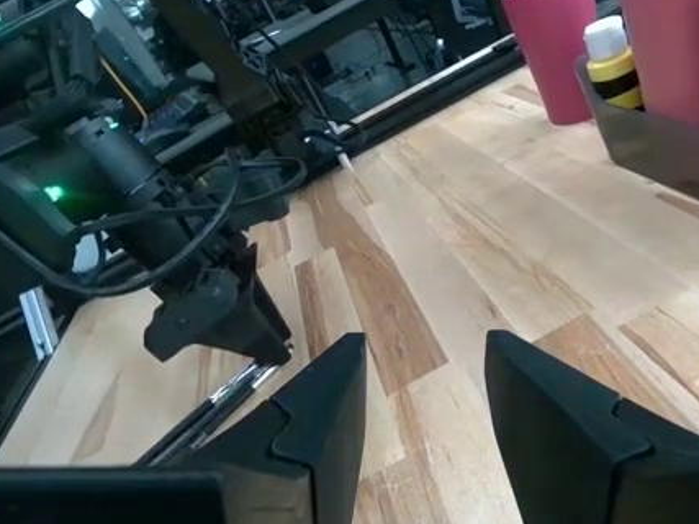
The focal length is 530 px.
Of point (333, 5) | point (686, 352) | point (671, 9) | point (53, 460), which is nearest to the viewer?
point (686, 352)

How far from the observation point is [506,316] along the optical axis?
1.082 feet

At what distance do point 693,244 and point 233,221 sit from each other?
294mm

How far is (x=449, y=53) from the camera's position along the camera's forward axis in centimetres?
336.4

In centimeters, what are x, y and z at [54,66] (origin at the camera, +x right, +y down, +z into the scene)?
(-16.7, -11.1, 31.2)

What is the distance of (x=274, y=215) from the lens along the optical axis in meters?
0.382

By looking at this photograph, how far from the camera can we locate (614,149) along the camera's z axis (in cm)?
39.8

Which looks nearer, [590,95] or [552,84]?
[590,95]

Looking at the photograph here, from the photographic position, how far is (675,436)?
6.1 centimetres

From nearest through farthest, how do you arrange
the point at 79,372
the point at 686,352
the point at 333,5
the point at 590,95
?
the point at 686,352 < the point at 590,95 < the point at 79,372 < the point at 333,5

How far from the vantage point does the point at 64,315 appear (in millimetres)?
753

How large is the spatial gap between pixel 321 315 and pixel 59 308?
0.488 metres

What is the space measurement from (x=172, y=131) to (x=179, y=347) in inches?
36.82

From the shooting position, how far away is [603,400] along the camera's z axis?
2.79 inches

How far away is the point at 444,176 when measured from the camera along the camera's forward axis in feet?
1.788

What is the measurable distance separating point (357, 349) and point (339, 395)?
0.067 feet

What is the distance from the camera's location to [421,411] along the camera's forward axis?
0.983ft

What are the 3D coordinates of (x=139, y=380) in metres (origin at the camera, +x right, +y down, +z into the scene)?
(-0.190, 0.108, 0.497)

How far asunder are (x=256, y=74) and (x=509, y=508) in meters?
0.552

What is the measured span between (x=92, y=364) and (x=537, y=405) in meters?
0.593

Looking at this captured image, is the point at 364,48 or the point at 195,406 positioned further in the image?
the point at 364,48

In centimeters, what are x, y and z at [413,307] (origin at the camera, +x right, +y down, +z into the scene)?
(4.7, 3.3, 38.6)
